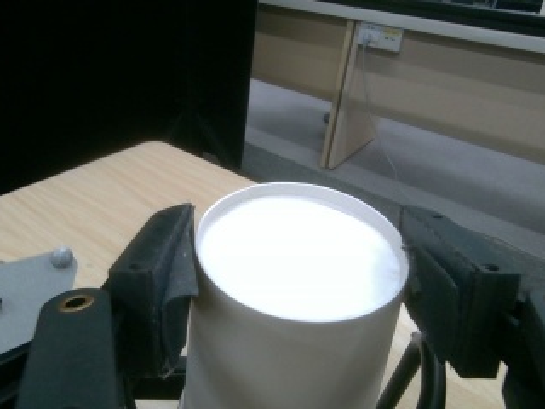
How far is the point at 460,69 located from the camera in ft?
4.427

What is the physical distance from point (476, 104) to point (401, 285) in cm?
152.4

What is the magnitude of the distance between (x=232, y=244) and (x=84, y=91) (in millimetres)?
1098

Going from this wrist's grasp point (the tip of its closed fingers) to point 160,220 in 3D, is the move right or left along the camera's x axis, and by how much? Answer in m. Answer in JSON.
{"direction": "left", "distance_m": 0.032}

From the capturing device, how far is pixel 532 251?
1473mm

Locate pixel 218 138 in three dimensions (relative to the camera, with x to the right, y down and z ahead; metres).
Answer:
(-0.213, -0.259, 1.458)

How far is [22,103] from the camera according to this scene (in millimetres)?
870

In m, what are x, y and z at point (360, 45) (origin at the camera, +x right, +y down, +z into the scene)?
(0.356, -0.649, 1.516)

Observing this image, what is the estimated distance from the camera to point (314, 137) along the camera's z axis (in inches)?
84.54

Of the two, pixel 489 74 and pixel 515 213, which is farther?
pixel 515 213

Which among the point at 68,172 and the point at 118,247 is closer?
the point at 118,247

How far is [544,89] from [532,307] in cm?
149.9

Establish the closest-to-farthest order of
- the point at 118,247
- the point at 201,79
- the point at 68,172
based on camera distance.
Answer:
the point at 118,247 → the point at 68,172 → the point at 201,79

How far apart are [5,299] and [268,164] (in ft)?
5.833

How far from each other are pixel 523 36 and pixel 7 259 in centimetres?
107.6

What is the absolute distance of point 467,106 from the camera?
54.87 inches

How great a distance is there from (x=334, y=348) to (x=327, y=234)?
32mm

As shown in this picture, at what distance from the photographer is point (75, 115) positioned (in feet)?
3.313

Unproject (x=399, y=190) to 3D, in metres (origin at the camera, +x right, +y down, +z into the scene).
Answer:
(0.600, -0.068, 1.776)

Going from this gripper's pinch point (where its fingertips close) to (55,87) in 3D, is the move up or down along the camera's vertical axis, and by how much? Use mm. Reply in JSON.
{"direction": "up", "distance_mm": 308}

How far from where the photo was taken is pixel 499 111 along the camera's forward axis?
4.396 feet

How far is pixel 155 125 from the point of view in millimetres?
1302

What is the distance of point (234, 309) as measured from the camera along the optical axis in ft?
0.255

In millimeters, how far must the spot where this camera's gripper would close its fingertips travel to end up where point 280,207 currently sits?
7

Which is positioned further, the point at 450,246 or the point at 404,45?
the point at 404,45

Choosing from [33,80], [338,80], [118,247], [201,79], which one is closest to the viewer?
[118,247]

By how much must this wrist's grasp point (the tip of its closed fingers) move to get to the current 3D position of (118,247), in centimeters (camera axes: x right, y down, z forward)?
(-13.8, 3.1, 20.3)
